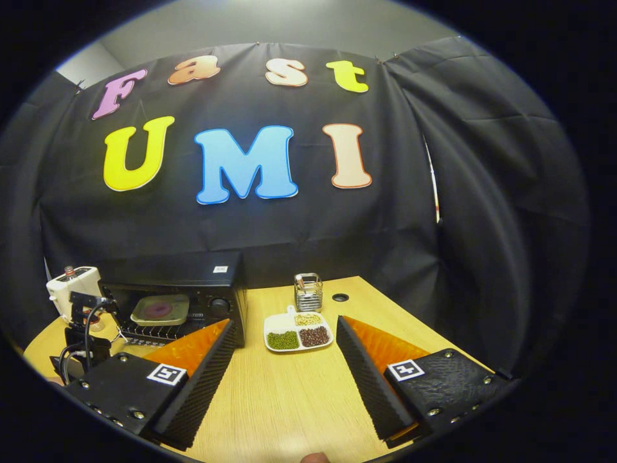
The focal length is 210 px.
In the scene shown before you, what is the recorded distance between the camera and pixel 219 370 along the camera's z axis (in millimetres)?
84

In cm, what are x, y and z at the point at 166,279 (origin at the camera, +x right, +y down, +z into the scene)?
(-28.1, 10.9, 32.8)

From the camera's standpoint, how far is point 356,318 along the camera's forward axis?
0.482m

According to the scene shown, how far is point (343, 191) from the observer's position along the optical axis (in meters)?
0.685

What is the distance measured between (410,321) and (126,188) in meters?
1.005

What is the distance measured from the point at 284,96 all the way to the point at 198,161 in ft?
1.331

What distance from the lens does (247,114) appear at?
0.568 m

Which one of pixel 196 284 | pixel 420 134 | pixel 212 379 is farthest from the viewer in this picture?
pixel 420 134

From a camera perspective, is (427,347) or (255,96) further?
(255,96)

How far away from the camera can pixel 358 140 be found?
67.6 cm

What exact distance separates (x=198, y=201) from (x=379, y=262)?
2.277 feet

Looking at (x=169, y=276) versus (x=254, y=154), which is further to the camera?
(x=254, y=154)

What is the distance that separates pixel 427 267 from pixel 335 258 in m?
0.434

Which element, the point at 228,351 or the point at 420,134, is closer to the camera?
the point at 228,351

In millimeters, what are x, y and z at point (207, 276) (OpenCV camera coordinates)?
(-197, 102, 360)

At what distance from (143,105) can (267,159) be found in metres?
0.611

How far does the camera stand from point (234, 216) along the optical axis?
0.610 meters

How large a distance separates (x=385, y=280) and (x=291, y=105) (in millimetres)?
825

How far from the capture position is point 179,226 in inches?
22.54

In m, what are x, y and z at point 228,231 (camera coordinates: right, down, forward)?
(-0.251, 0.000, 0.613)

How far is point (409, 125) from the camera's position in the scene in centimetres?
70.6

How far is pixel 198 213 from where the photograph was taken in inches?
22.91

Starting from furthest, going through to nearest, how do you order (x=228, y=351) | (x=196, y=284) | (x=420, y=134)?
(x=420, y=134) > (x=196, y=284) > (x=228, y=351)
